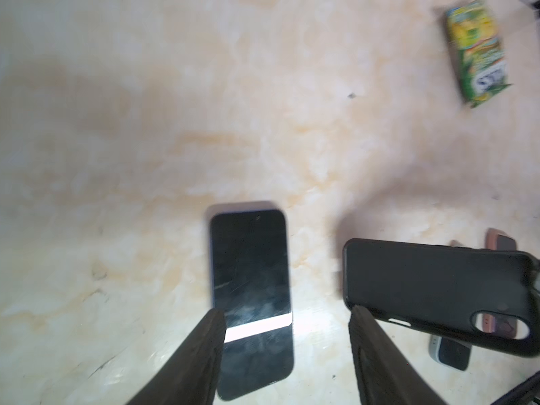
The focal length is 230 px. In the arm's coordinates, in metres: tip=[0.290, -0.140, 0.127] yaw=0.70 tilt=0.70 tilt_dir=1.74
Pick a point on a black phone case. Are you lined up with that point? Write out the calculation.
Black phone case: pixel (429, 286)
Spot straight below the gripper: (233, 272)
Offset right in the picture ≈ 0.157 m
Offset up in the picture ≈ -0.014 m
Picture right, in the arm's axes = (cos(yaw), sin(yaw)) = (cos(0.70), sin(0.70)) = (0.765, 0.644)
Picture up, in the arm's axes = (-sin(yaw), cos(yaw)) = (-0.644, 0.765)
Move = offset right * picture right + offset up * picture up = 0.157 * (0.765, 0.644) + (-0.014) * (-0.644, 0.765) = (0.129, 0.090) m
New position = tip + move = (0.290, -0.140) + (0.129, 0.090) = (0.419, -0.050) m
Length of the move = sqrt(0.129^2 + 0.090^2) = 0.157 m
Lined up (within 0.02 m)? 0.157 >= 0.02, so no
